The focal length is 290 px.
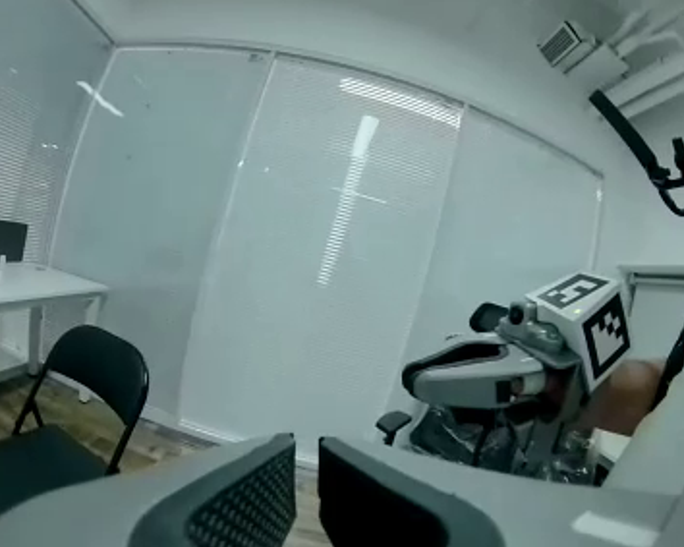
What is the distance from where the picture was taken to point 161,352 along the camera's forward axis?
143.5cm

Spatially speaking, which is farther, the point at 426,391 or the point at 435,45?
the point at 435,45

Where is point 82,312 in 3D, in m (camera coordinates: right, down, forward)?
(-1.585, 0.213, 1.373)

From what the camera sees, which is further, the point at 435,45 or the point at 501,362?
the point at 435,45

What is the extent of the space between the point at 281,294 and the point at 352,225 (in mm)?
526

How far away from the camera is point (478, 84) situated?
1655mm

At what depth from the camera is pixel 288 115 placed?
151.9cm

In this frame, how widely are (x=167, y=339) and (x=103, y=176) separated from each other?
1.08m

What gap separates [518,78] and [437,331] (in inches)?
70.02

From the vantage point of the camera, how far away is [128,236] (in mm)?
1417

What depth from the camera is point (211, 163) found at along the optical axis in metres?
1.47

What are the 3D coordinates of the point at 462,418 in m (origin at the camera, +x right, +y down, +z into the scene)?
(0.115, 0.132, 0.247)

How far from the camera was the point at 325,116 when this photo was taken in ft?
5.06

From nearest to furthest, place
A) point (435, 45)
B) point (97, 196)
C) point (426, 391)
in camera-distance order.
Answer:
point (426, 391) < point (97, 196) < point (435, 45)

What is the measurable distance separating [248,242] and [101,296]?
938 millimetres

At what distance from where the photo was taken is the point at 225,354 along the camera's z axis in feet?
4.83

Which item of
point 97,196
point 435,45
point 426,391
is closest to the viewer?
point 426,391

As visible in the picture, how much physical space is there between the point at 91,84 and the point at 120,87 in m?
0.24

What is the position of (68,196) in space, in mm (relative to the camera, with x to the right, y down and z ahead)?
(-1710, -540, 1374)

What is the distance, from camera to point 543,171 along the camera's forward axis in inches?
66.50

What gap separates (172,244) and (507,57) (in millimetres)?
2477

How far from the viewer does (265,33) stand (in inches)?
59.87

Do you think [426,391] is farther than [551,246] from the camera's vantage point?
No
